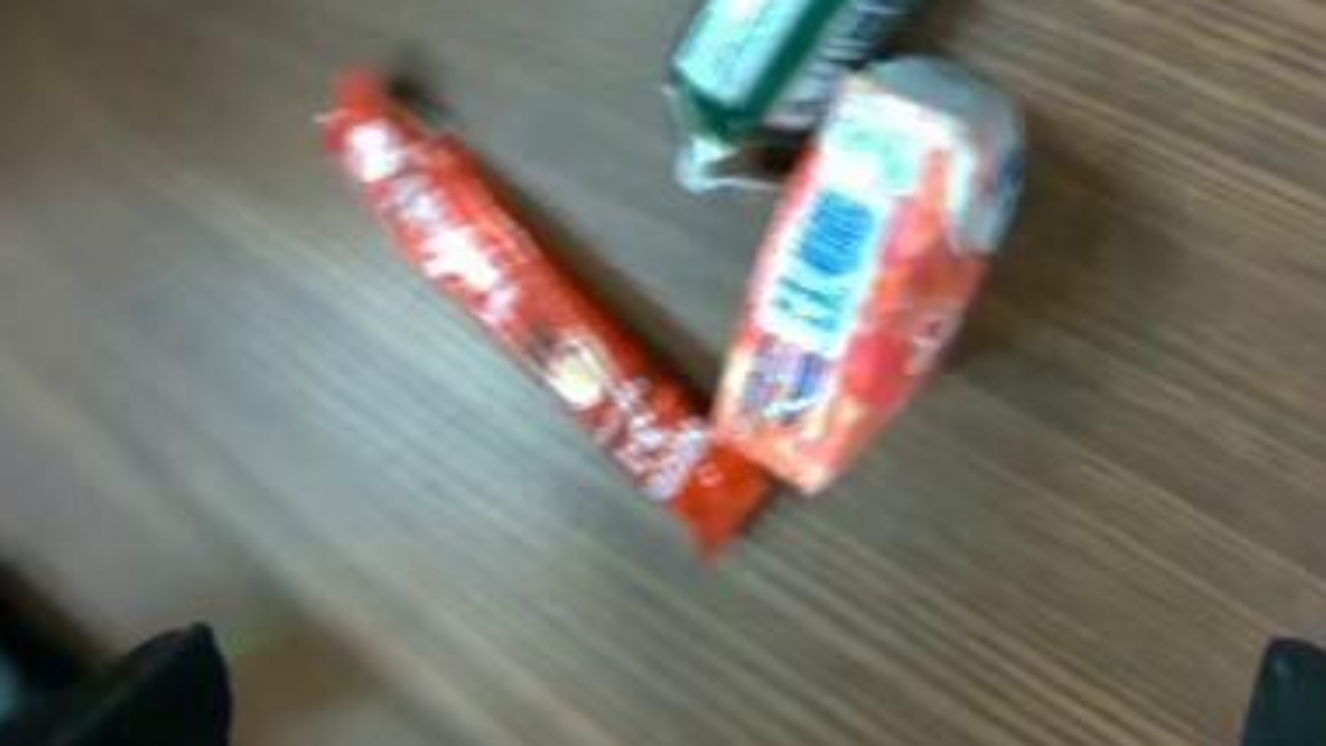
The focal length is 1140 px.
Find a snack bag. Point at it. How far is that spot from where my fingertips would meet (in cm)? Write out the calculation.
Where the fingertips would meet: at (732, 690), depth ~ 9.5 cm
Snack bag: at (897, 201), depth ~ 18.4 cm
Forward = object depth - fingertip depth = 18.4 - 9.5 = 8.9 cm
Right of the fingertips ~ 2.7 cm
Down from the fingertips ~ -4.6 cm
Straight-line distance = sqrt(forward**2 + right**2 + down**2) = sqrt(8.9**2 + 2.7**2 + (-4.6)**2) = 10.4 cm
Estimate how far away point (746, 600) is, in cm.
27.8
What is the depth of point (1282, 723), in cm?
8.8
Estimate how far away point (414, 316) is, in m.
0.312
